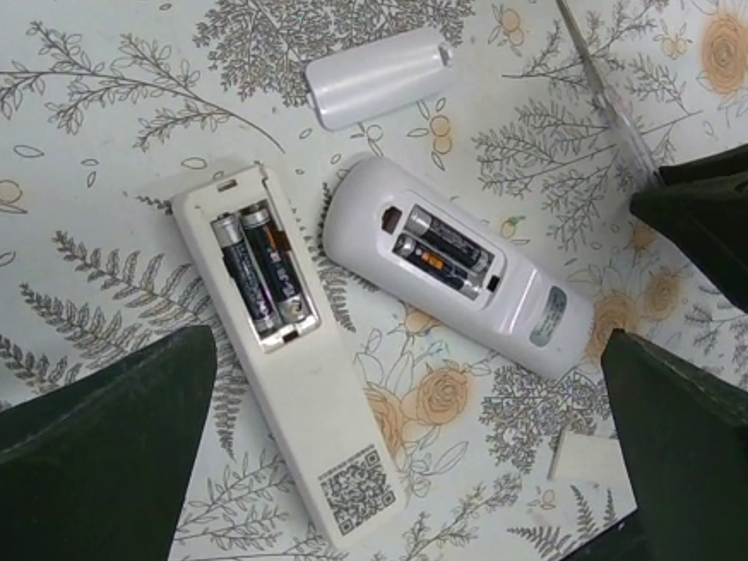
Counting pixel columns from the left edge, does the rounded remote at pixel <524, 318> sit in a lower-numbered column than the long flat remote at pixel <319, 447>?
no

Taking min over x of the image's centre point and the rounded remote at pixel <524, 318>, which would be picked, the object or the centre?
the centre

